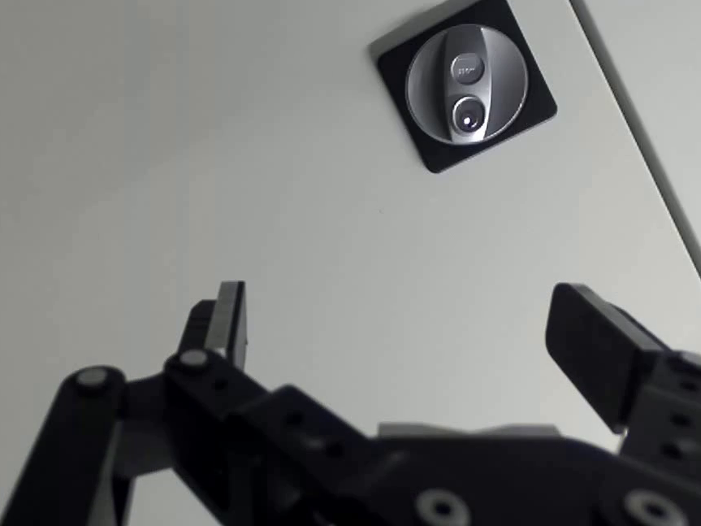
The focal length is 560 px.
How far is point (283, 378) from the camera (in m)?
0.405
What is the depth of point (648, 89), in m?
0.340
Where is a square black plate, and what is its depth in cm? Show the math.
Pixel: (490, 12)
Edges: (401, 115), (530, 51)
Span in pixels = √((530 − 401)² + (115 − 51)²) = 144 px
Real span ≈ 8.7 cm
Depth = focal length × real span ÷ span in pixels = 560 × 8.7 ÷ 144 = 33.8 cm
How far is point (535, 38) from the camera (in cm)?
34.6
